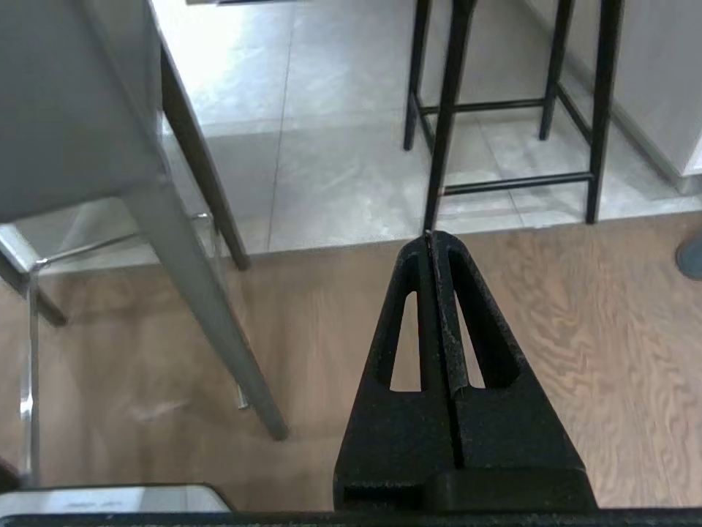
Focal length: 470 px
[INFO] estimated depth of the point at (244, 222): 48.1 inches
[INFO] additional distance the point at (627, 194) beyond the point at (34, 66): 32.4 inches
[INFO] measured depth of the point at (538, 334): 35.7 inches
[INFO] depth to the point at (335, 243): 44.9 inches
[INFO] the point at (85, 316) depth value: 41.8 inches
[INFO] depth of the point at (341, 372): 35.6 inches
[INFO] true distance the point at (34, 66) to the point at (244, 222): 35.0 inches
[INFO] dist the point at (627, 194) to the point at (341, 372): 34.2 inches
